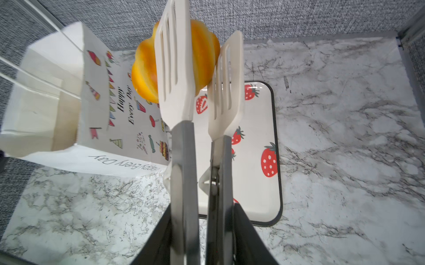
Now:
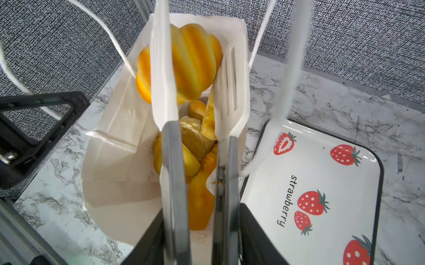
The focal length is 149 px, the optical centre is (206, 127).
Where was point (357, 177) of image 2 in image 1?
[259, 105]
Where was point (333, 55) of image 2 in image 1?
[221, 26]
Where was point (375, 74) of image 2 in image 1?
[254, 29]
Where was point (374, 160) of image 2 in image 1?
[266, 88]
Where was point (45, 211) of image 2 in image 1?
[26, 238]
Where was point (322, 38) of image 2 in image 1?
[206, 18]
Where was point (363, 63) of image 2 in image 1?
[241, 24]
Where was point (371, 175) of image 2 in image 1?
[267, 99]
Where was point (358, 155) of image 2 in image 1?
[256, 88]
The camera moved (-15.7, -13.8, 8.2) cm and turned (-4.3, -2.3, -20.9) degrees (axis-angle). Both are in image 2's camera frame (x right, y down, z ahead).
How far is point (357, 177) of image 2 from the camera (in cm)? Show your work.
In image 1: (259, 105)
Lens distortion: small
Corrected for the turn = (259, 105) rotated by (4.3, 2.3, 20.9) degrees = (273, 115)
Shift in x = 273 − 357 = -84 px
Pixels from centre = 273 − 206 = 67 px
Depth = (focal length × move right − pixels from centre × move ahead) ÷ shift = (149 × (-15.7) − 67 × 8.2) ÷ (-84) = (-2339.3 − 549.4) ÷ (-84) = -2888.7 ÷ (-84) = 34.4 cm
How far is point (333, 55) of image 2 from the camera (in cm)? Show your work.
In image 1: (221, 26)
Lens distortion: small, but non-square pixels can throw off triangulation
Depth ≈ 41.2 cm
